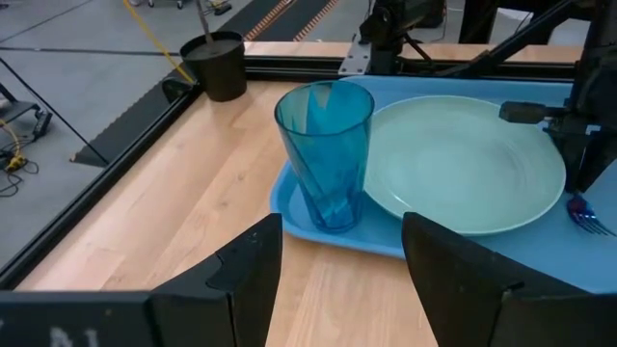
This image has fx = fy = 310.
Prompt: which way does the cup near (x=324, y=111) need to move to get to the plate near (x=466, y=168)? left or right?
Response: right

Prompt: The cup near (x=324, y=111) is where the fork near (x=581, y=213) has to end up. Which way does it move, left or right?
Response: left

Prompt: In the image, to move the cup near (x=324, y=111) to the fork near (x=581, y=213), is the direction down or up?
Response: down

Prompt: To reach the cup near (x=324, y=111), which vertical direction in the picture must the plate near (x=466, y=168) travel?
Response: up

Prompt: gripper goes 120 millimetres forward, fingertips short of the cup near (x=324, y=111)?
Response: yes

